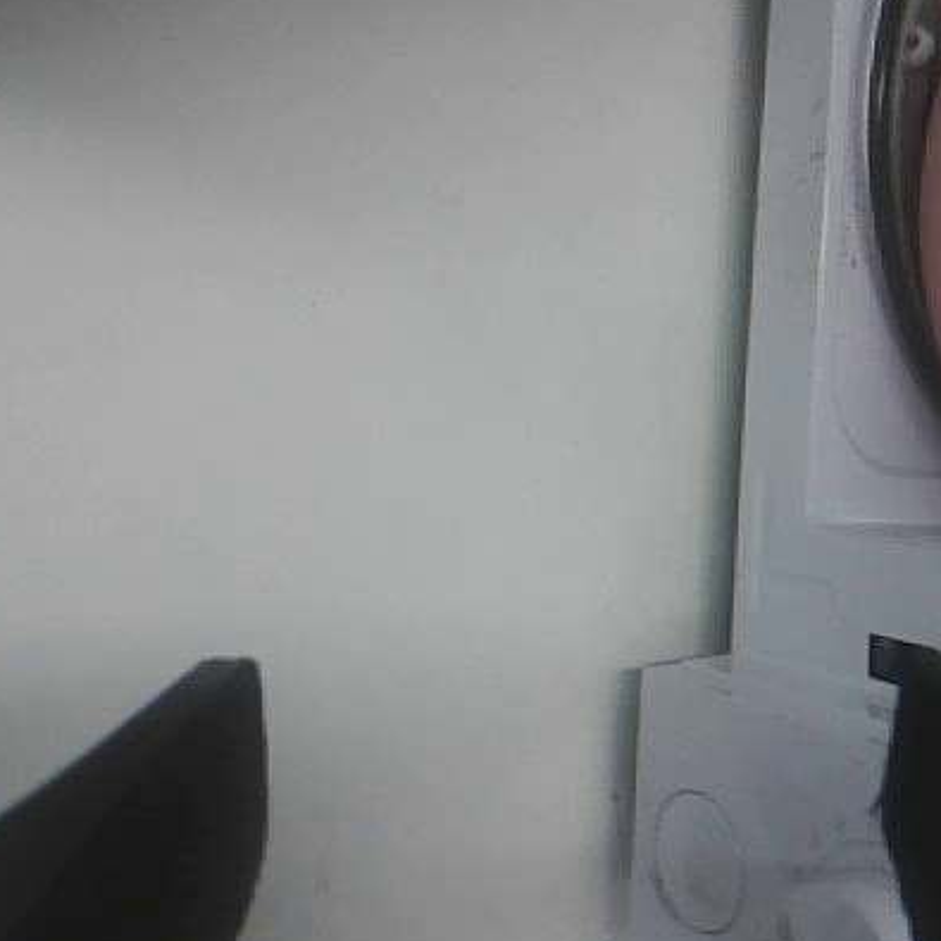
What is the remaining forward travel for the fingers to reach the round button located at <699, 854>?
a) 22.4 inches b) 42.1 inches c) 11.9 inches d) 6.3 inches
d
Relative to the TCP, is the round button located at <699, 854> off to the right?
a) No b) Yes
b
